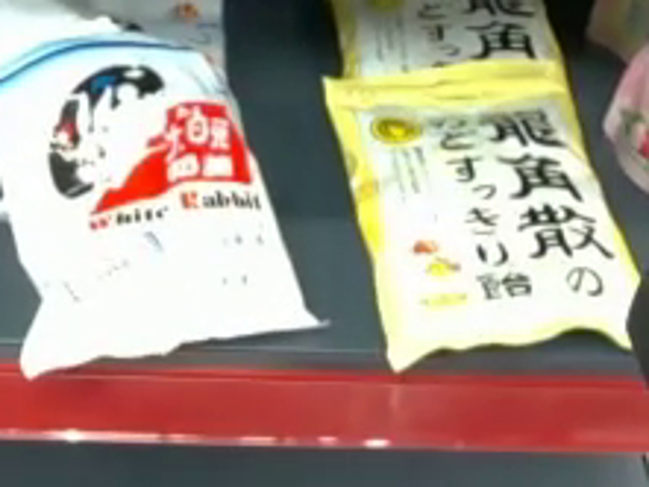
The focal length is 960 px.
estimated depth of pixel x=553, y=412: 16.0 in
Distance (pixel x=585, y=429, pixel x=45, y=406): 8.8 in
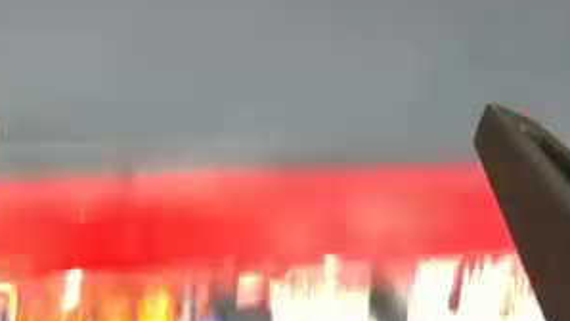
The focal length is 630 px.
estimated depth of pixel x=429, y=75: 8.9 in
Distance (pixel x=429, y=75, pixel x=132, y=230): 4.5 in
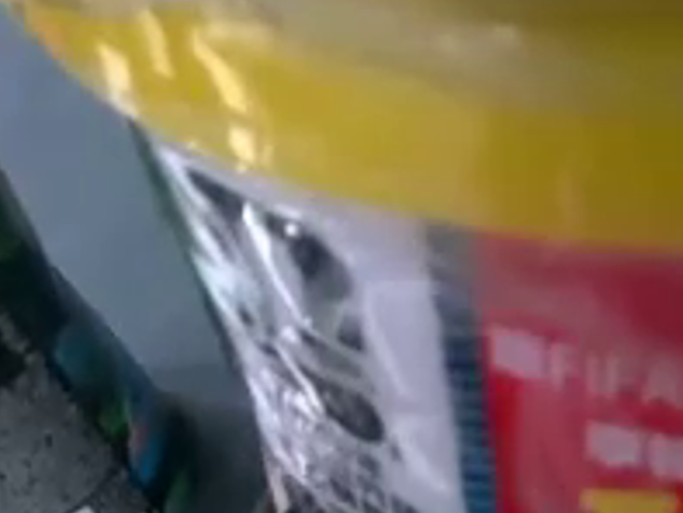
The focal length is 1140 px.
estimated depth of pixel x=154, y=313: 13.1 in
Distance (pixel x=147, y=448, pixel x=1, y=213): 3.2 in
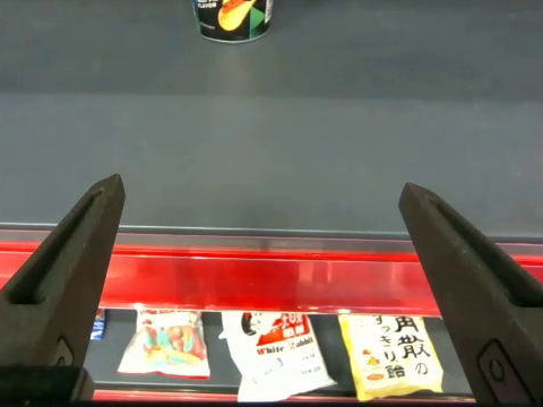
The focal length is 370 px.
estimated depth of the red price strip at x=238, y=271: 6.9 in
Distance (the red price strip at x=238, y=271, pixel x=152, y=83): 5.7 in
